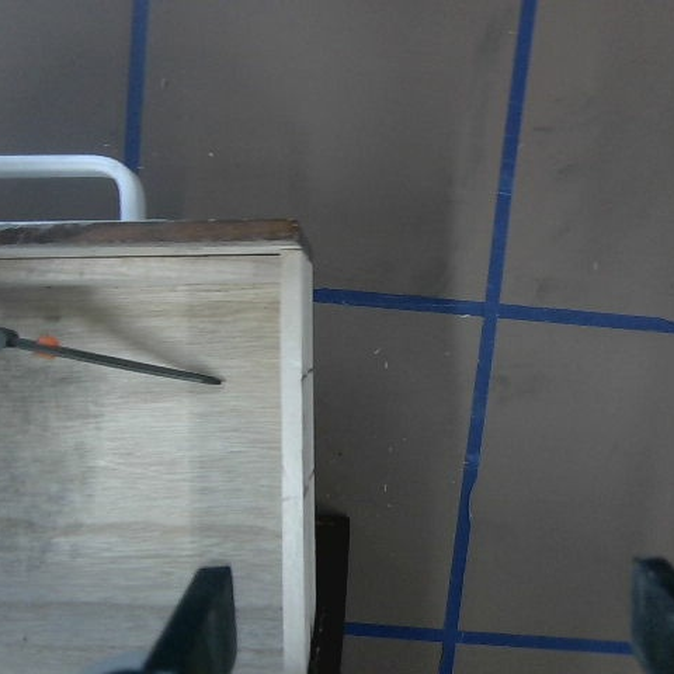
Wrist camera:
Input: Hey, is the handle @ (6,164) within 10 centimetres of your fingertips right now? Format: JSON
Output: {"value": false}
